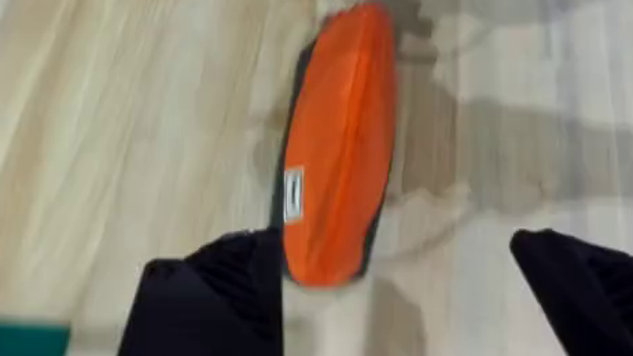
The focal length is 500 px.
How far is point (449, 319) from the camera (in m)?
0.38
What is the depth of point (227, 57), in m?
0.45
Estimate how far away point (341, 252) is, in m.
0.33
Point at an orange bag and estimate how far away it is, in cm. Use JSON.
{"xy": [332, 176], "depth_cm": 31.9}
